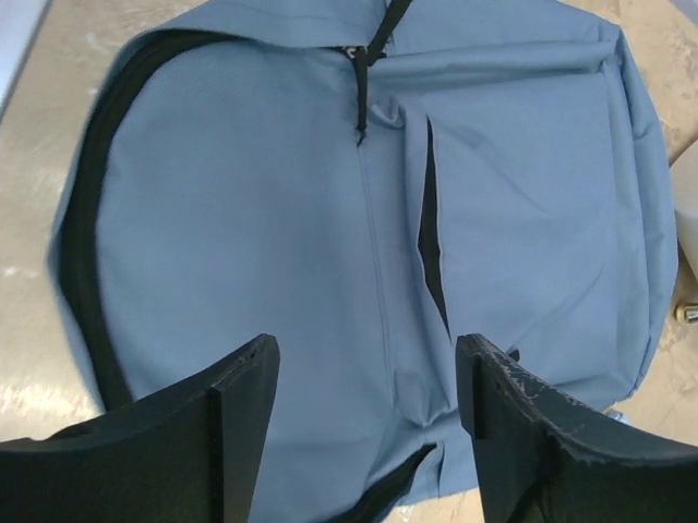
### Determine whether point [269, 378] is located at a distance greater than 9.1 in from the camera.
no

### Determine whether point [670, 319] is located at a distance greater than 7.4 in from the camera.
yes

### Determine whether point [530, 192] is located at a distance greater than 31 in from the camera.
no

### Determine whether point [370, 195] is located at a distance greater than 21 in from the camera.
no

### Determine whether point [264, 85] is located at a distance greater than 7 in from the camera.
yes

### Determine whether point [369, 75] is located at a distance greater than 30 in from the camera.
no

